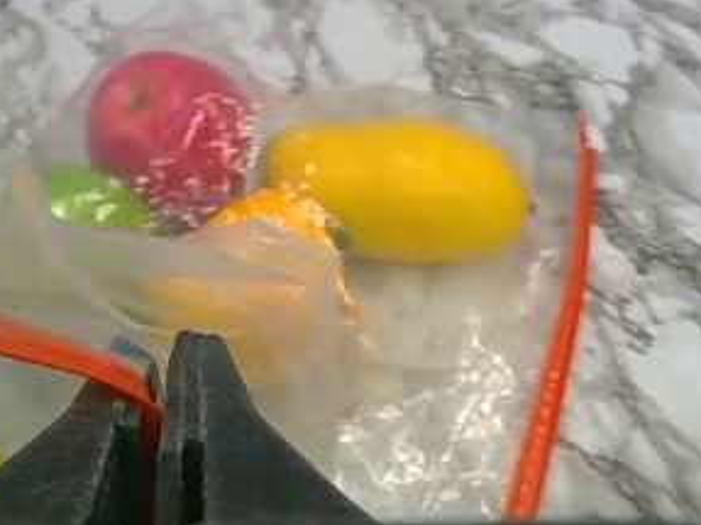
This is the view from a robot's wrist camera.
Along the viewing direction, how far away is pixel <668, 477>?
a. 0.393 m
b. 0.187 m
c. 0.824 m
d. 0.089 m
a. 0.393 m
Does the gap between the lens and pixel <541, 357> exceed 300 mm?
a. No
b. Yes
b. Yes
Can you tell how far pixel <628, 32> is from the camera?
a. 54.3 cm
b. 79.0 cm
a. 54.3 cm
